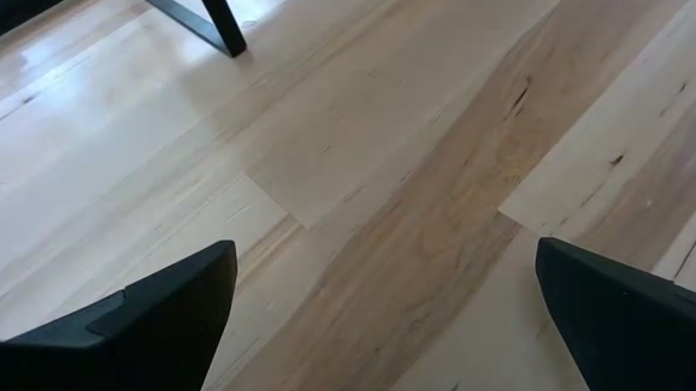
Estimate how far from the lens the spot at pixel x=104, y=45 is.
25.5 centimeters.
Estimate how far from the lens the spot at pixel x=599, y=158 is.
13.5 centimeters.
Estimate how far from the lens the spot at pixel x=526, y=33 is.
17.6 centimeters.
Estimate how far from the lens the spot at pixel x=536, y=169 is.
13.7 centimeters.
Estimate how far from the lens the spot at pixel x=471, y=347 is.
11.1 centimeters.
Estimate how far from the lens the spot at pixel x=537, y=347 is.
10.7 centimeters.
